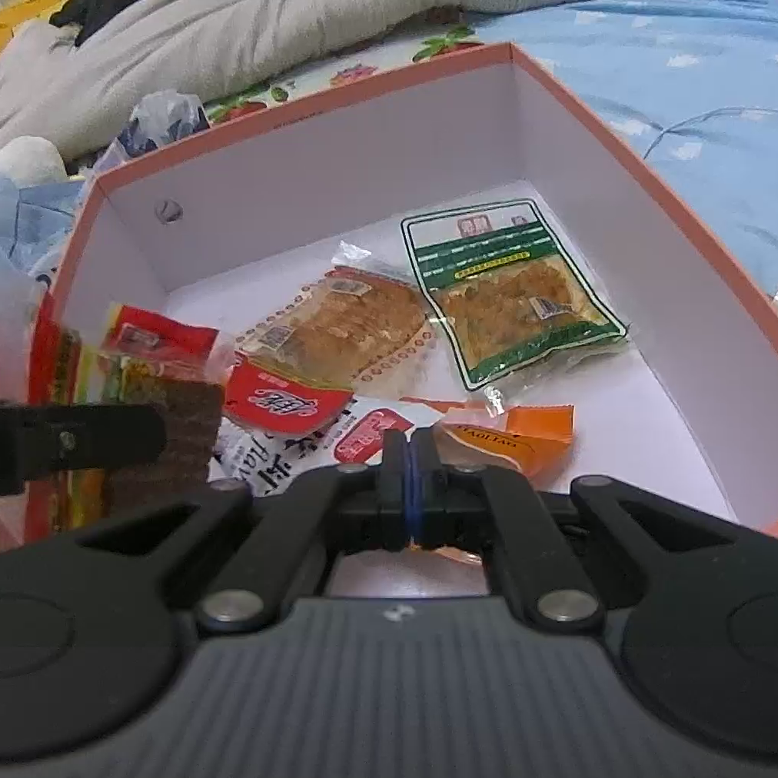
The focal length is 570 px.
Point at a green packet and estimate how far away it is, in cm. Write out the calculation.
Location: (509, 290)
Endpoints: (433, 307), (573, 259)
Apparent size = sqrt((573 - 433)^2 + (307 - 259)^2) = 148 px
Real size: about 9.8 cm
Depth = focal length * real size / apparent size = 570 * 9.8 / 148 = 37.7 cm
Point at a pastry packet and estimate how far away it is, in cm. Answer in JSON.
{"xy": [347, 330], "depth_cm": 34.1}
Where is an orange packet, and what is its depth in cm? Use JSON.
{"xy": [523, 436], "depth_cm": 25.8}
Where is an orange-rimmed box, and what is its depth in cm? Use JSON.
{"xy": [617, 201], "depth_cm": 27.5}
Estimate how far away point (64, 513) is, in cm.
14.0
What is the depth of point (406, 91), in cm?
36.8
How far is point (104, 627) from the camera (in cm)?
4.7
